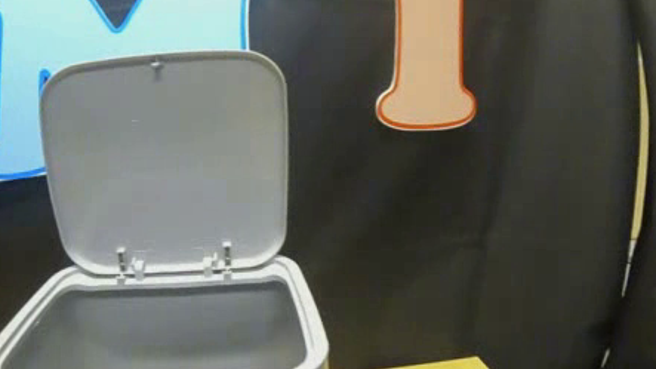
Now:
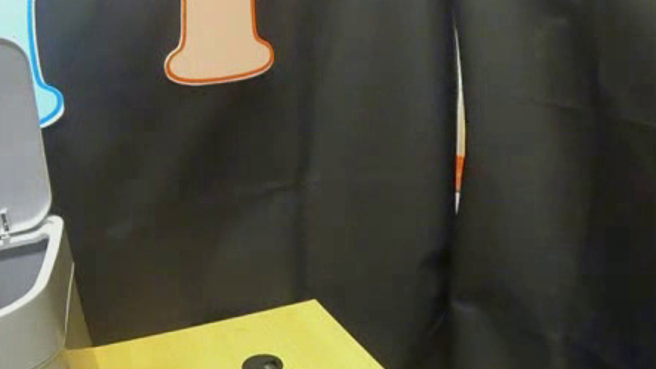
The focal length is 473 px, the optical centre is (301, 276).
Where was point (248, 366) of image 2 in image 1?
out of view
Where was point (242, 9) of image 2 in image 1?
[450, 55]
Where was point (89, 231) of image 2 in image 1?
hidden
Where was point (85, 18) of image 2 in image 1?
[297, 43]
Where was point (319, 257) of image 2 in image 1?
[486, 314]
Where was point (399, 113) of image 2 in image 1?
[586, 178]
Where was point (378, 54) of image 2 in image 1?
[572, 116]
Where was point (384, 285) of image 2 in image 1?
[546, 347]
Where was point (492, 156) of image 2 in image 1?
out of view
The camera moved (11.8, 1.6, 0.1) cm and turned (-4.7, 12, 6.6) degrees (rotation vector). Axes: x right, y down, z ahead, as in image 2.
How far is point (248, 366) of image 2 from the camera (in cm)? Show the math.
Same point in image 1: out of view, so can't triangulate
Estimated depth ~ 62.1 cm
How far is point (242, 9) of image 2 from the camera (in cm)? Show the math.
Same point in image 1: (450, 55)
Lens distortion: too large to triangulate
Estimated depth ~ 52.5 cm
